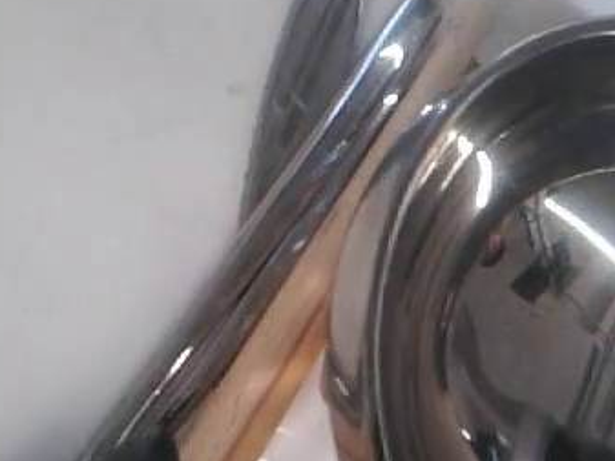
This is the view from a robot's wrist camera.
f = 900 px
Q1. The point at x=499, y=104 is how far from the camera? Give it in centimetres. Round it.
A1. It's about 14 cm away.

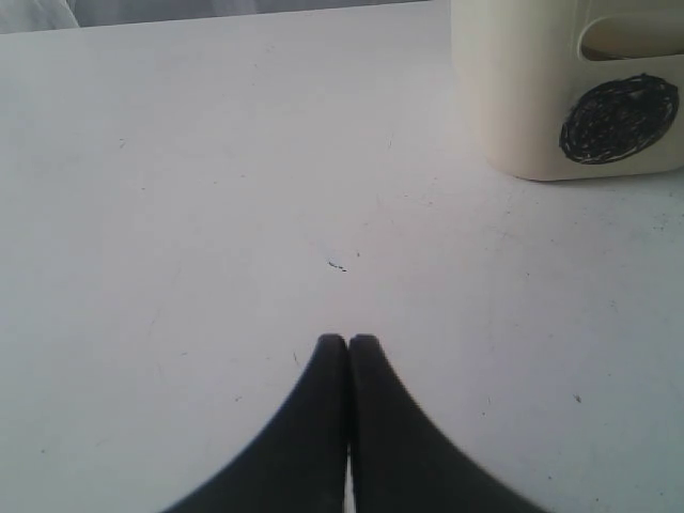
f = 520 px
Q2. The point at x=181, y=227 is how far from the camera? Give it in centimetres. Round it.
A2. It's about 36 cm away.

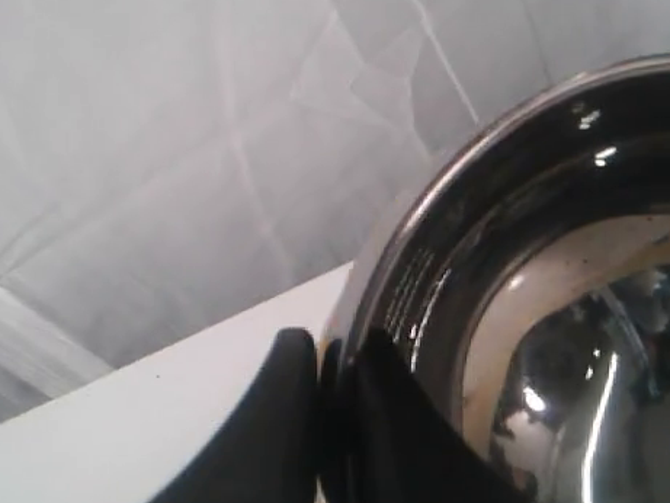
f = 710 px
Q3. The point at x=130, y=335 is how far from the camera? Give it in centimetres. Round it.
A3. It's about 53 cm away.

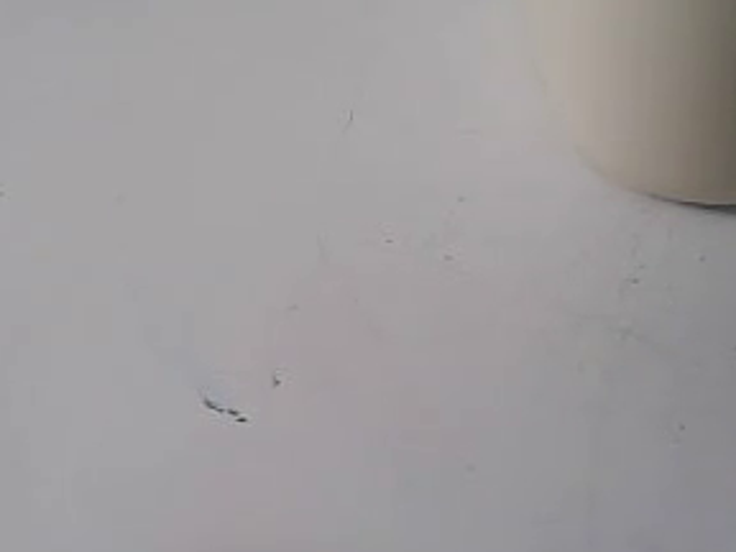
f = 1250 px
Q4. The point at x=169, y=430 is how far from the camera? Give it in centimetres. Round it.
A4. It's about 33 cm away.

